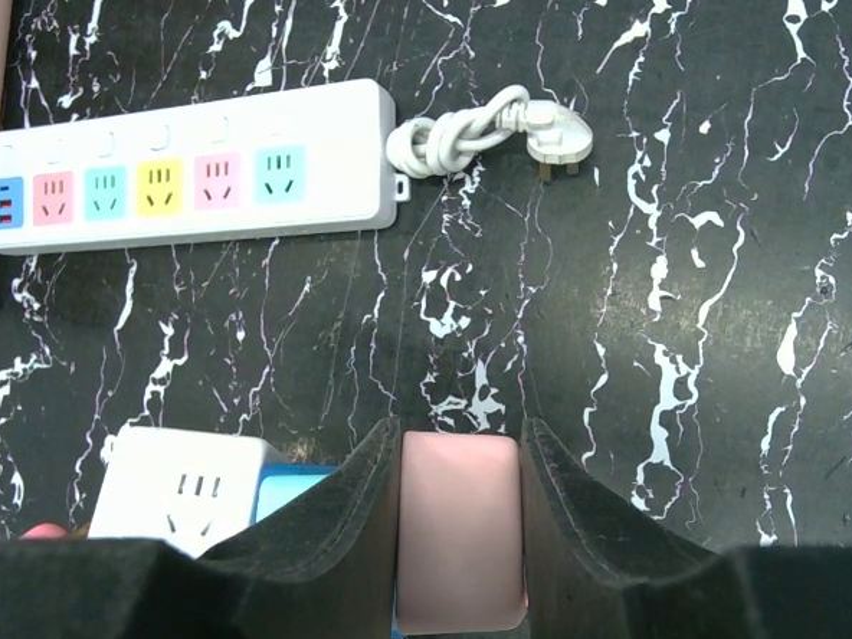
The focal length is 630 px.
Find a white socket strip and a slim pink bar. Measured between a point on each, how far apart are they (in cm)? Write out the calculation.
White socket strip: at (256, 166), depth ≈ 36.0 cm
Slim pink bar: at (459, 495), depth ≈ 13.0 cm
Gap in the image plane ≈ 18.4 cm
Depth gap = 36.0 − 13.0 = 23.0 cm
Total distance = √(gap in the image plane² + depth gap²) = √(18.4² + 23.0²) = 29.5 cm
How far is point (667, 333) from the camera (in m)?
0.327
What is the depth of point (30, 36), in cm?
44.5
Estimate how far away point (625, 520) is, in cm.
8.6
